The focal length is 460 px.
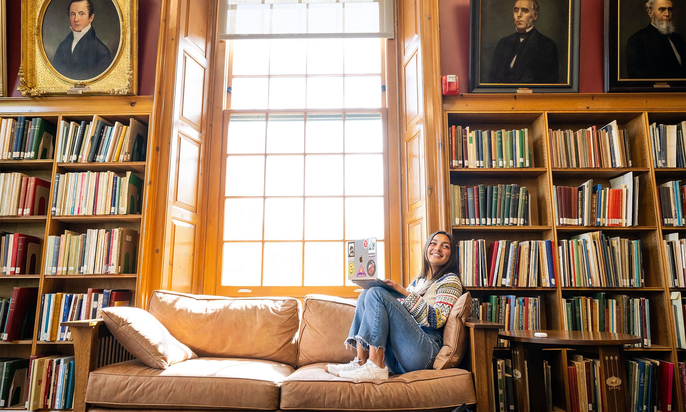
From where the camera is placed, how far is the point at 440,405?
2055 mm

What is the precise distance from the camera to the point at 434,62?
126 inches

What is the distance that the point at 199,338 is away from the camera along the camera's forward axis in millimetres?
2658

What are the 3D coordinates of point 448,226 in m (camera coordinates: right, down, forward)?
(0.68, 0.13, 2.97)

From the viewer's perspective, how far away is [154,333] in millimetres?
2346

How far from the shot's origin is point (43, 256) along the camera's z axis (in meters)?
3.11

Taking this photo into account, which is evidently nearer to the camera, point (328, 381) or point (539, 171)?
point (328, 381)

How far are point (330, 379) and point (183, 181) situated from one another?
6.10 ft

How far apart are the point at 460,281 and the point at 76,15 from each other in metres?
3.28

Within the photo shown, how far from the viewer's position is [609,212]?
3.07 meters

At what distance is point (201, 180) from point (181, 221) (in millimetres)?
432

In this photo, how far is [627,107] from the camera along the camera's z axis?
10.4ft

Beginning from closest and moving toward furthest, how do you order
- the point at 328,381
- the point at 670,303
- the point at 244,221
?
the point at 328,381 < the point at 670,303 < the point at 244,221

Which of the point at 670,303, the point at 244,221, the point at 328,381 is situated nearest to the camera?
the point at 328,381

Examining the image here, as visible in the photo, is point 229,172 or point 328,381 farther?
point 229,172

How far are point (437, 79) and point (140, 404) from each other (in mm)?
2601

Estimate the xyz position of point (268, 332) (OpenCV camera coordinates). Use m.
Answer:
(-0.43, 0.74, 2.69)

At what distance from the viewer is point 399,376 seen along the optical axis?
222 centimetres

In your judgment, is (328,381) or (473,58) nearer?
(328,381)

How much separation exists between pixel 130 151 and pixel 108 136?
189 millimetres

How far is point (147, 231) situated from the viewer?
2.99 metres

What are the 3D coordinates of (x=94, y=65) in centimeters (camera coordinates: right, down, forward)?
(-180, -101, 334)

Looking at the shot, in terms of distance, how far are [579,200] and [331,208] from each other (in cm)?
176
